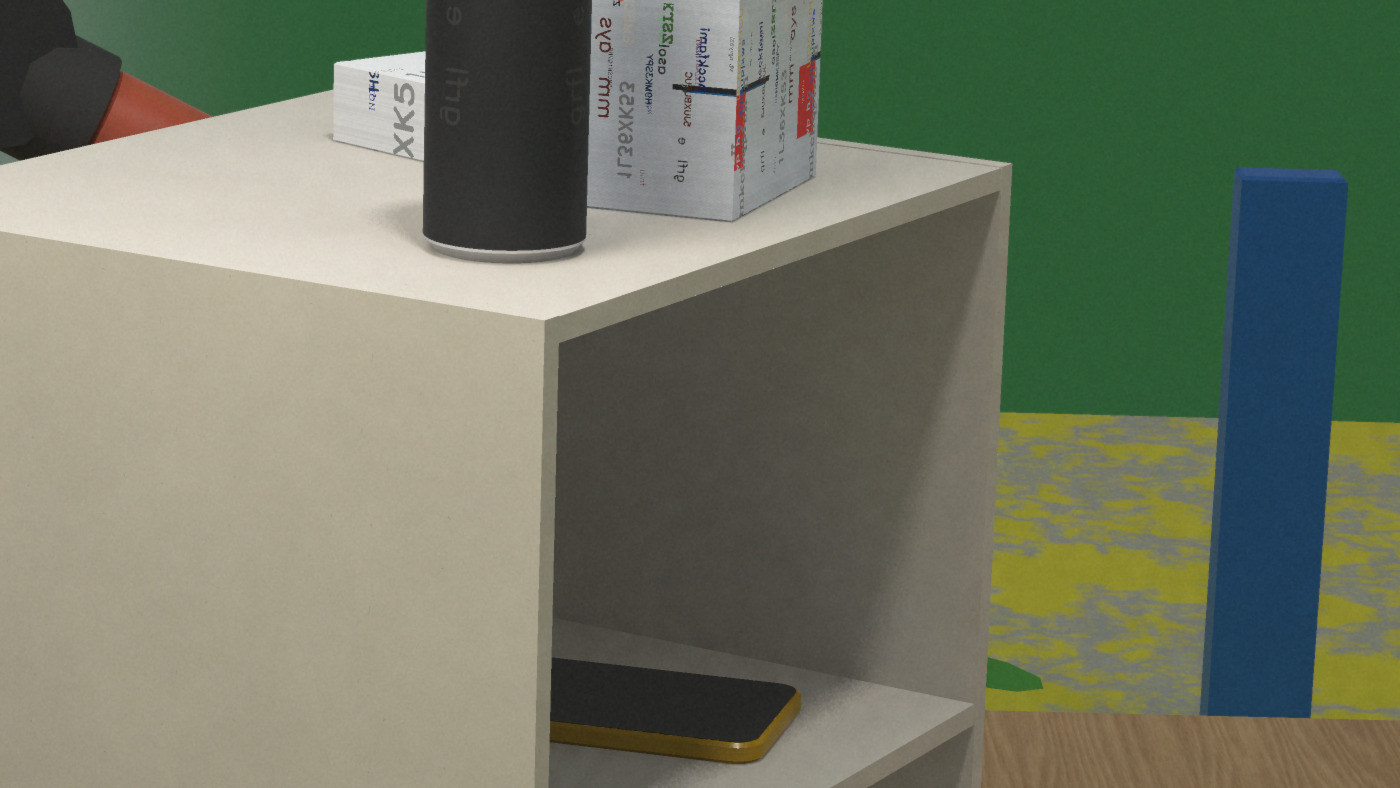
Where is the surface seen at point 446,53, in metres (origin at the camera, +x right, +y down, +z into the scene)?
(-0.080, -0.108, 1.293)

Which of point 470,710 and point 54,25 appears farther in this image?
point 54,25

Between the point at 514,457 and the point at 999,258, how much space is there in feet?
1.035

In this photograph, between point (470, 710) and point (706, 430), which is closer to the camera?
point (470, 710)

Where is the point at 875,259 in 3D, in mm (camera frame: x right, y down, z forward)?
(66, -50, 1525)

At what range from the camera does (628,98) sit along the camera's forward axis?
1.382 meters

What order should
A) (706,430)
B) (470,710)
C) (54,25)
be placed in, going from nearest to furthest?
(470,710), (706,430), (54,25)

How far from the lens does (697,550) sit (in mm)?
1591

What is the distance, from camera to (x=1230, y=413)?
4.474 meters

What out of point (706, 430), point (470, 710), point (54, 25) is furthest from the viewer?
point (54, 25)

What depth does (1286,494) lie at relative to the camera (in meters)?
4.498

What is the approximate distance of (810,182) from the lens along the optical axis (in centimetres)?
145.3

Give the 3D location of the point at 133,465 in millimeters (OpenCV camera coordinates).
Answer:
(-183, 23, 1318)

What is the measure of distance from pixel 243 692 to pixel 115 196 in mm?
188

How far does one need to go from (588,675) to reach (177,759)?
9.41 inches

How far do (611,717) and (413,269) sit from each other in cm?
25.7

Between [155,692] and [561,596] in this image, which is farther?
[561,596]

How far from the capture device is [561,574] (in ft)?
5.332

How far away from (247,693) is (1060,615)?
3863 millimetres

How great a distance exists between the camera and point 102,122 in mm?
1765

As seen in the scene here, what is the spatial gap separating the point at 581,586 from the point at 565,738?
150 millimetres

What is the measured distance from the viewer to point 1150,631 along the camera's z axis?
5071 mm

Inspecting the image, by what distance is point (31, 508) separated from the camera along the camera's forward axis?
134.4cm
